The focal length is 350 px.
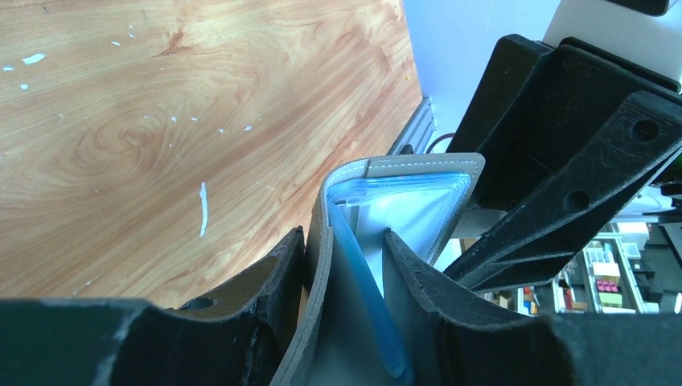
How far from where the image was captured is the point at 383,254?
0.138 m

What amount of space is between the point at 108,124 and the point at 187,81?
57 mm

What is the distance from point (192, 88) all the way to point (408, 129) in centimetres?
42.8

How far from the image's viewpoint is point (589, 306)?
3.977 m

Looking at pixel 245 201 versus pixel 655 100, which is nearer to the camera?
pixel 655 100

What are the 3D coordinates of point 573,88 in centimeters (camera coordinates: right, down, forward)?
(9.8, -4.7, 14.9)

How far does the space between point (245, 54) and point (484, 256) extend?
0.216m

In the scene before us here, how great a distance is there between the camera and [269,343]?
74mm

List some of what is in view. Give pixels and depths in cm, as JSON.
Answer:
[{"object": "whitish sheet", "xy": [402, 217], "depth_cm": 14.4}, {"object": "grey cover", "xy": [418, 165], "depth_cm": 13.4}]

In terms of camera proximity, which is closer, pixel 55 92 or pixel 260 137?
pixel 55 92

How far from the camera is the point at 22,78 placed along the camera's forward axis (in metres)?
0.141

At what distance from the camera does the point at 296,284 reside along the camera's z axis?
4.42 inches

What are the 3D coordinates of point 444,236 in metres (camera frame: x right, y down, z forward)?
(0.047, 0.020, 0.169)

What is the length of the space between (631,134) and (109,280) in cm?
23.0

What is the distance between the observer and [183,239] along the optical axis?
0.668 ft

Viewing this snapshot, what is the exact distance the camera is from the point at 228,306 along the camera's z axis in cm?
7.0

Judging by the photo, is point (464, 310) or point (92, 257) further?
point (92, 257)

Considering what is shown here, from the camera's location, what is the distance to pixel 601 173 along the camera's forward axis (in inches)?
5.09
